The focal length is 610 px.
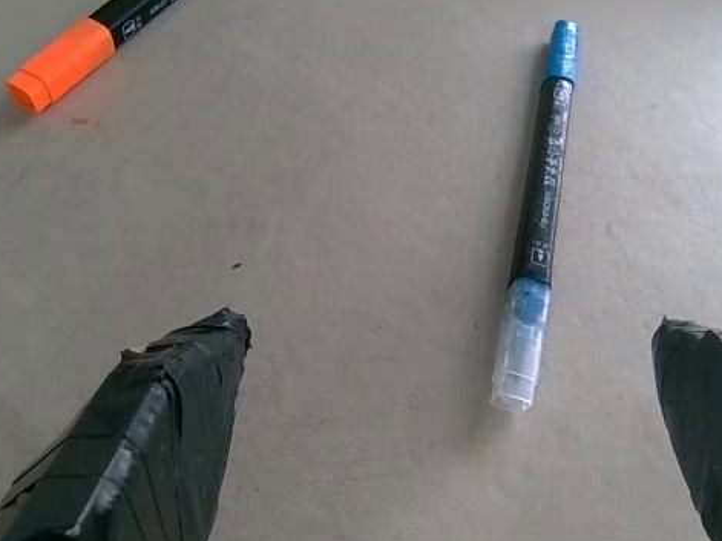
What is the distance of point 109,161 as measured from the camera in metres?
0.176

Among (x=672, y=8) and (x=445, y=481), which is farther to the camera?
(x=672, y=8)

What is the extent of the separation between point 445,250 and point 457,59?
81mm

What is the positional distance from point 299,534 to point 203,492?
0.177 feet

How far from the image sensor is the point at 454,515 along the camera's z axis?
0.132 metres

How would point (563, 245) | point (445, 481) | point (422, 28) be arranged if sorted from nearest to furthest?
1. point (445, 481)
2. point (563, 245)
3. point (422, 28)

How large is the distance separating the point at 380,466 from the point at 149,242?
0.085m

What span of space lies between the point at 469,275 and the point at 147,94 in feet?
0.373

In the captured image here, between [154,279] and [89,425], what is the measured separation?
98 millimetres

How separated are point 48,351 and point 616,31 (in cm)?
22.0

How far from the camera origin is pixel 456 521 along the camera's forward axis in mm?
131

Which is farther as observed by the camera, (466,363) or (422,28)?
(422,28)

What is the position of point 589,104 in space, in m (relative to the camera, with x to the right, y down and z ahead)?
(0.079, -0.057, 0.206)

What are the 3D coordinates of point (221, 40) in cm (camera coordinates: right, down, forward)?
(-4.6, -7.7, 20.5)

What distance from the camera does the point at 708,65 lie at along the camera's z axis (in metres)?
0.224

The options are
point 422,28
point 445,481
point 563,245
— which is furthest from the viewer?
point 422,28

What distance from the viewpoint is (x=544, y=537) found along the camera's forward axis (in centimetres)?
13.1

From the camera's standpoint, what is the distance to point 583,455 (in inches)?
5.58

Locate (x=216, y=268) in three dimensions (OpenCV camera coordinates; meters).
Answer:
(-0.038, 0.000, 0.161)

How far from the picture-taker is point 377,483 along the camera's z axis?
13.4 centimetres

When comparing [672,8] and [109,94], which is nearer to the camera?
[109,94]

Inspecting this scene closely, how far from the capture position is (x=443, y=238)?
172 millimetres

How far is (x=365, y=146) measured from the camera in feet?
0.616
